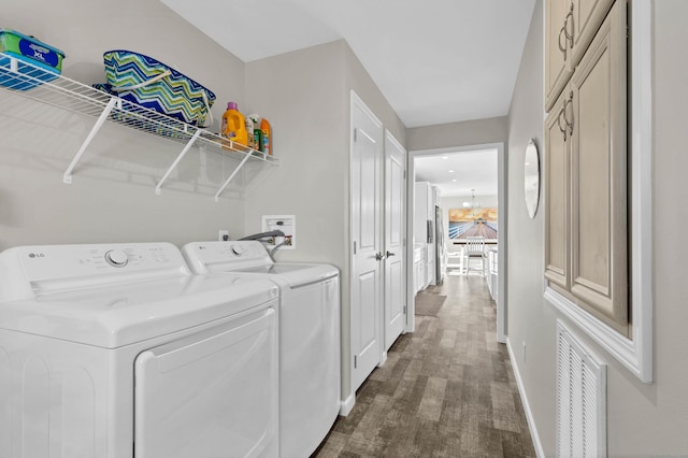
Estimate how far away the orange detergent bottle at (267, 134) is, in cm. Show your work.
Endpoints: (264, 117), (270, 155)
Actual span ~ 24.8 cm
Span in pixels = sqrt((270 - 264)**2 + (155 - 117)**2) = 38 px
Focal length ~ 340 px
Depth = focal length * actual span / span in pixels = 340 * 24.8 / 38 = 221.9 cm
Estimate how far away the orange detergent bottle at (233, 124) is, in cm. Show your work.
Endpoints: (235, 102), (235, 143)
Actual span ~ 23.7 cm
Span in pixels = 143 - 102 = 41 px
Depth = focal length * actual span / span in pixels = 340 * 23.7 / 41 = 196.5 cm
